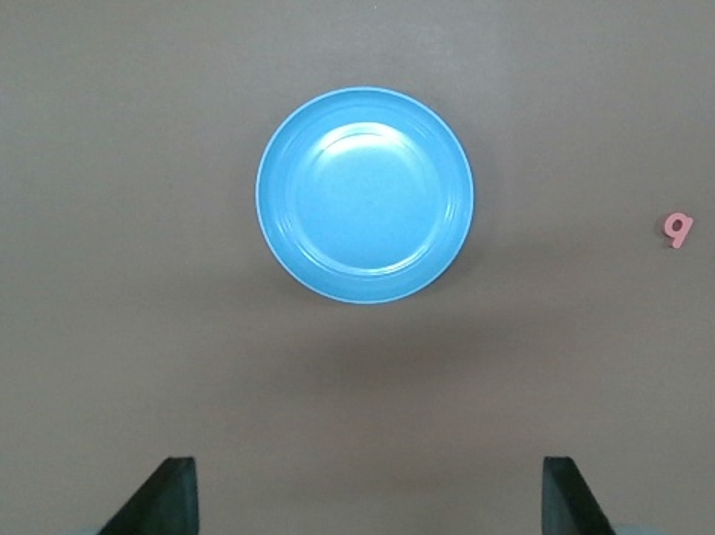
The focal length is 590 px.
At which pixel can you see the blue plate, and how far away, in inches? Not visible? Then just say 'not visible'.
<366, 195>, 21.6 in

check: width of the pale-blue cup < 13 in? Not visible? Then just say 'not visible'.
not visible

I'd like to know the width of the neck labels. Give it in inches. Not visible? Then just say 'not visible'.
not visible

